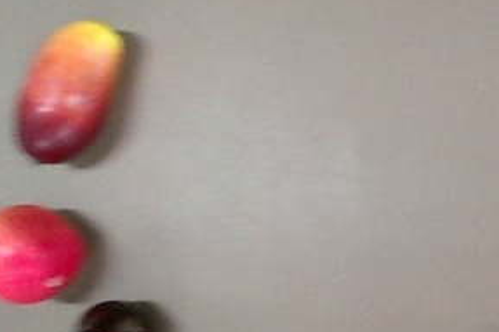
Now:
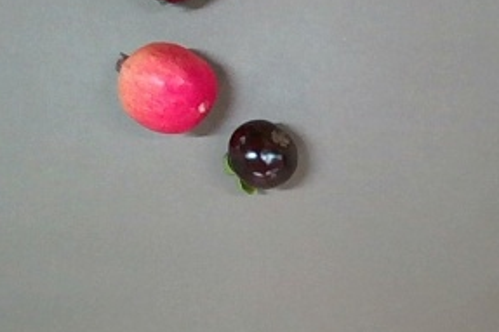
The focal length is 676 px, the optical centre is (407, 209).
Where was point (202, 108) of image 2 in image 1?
[54, 282]
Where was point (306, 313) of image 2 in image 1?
out of view
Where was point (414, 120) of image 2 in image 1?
[291, 320]
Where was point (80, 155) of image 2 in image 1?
out of view
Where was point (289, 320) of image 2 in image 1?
out of view
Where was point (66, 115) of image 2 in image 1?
out of view
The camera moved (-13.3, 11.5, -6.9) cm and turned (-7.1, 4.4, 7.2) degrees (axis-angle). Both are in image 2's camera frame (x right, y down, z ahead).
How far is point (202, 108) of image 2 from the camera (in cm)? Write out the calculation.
Match in image 1: (54, 282)
Lens distortion: small
With the camera's turn undone = (54, 282) rotated by (7.1, -4.4, -7.2) degrees = (-4, 248)
Disparity in x = -4 - 202 = -206 px
Pixels from centre = -4 - 407 = -411 px
Depth = (focal length * move right - pixels from centre * move ahead) / disparity = (676 * (-13.3) - (-411) * (-6.9)) / (-206) = (-8990.8 - 2835.9) / (-206) = -11826.7 / (-206) = 57.4 cm
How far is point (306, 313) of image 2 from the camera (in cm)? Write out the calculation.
Match in image 1: out of view, so can't triangulate
Depth by eye: about 63.9 cm
